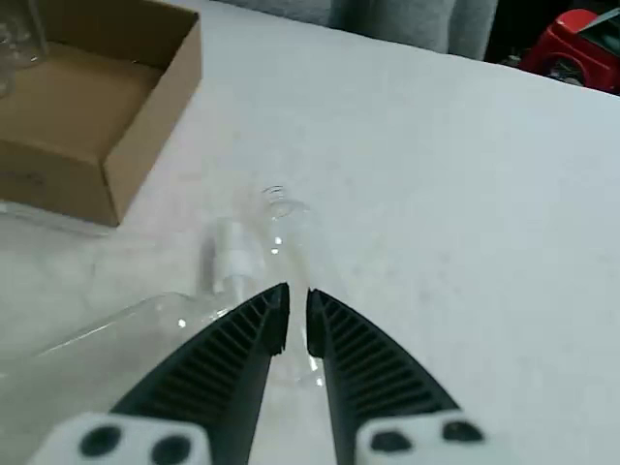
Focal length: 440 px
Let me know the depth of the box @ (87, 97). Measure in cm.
Approx. 30 centimeters.
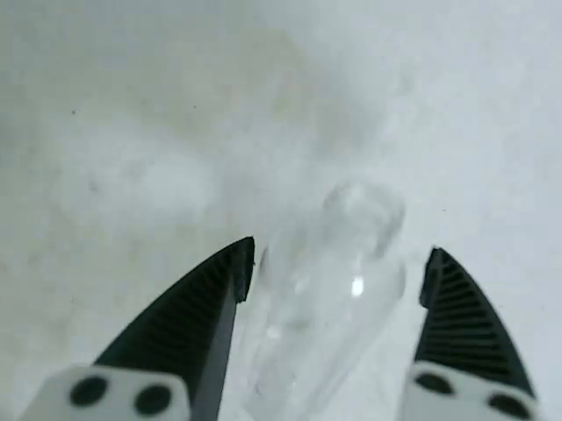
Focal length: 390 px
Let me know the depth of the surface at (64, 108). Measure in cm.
Approx. 14 centimeters.
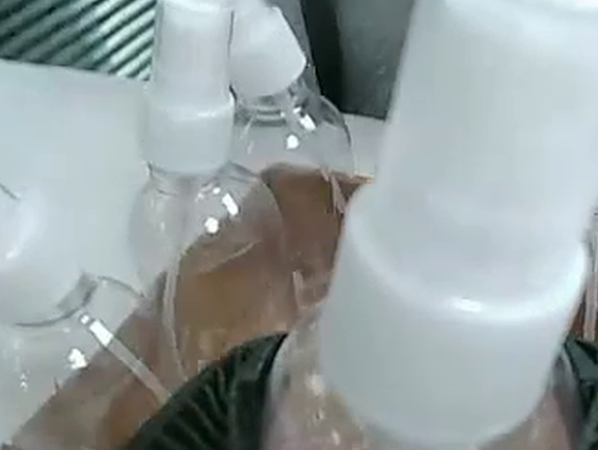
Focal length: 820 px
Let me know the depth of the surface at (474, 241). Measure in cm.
Approx. 9 centimeters.
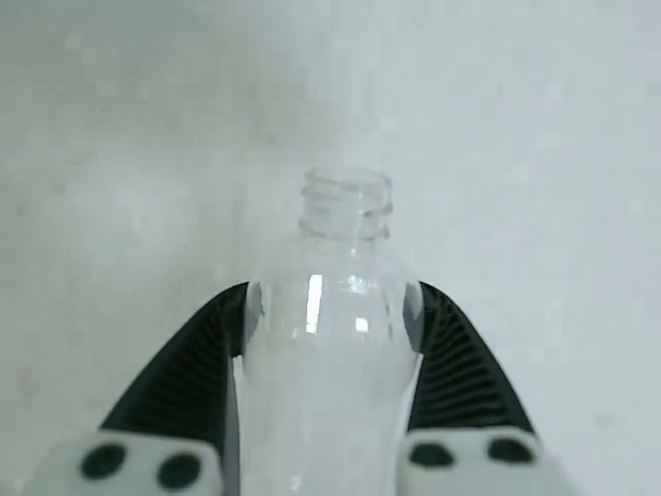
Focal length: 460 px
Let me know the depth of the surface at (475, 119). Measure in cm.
Approx. 16 centimeters.
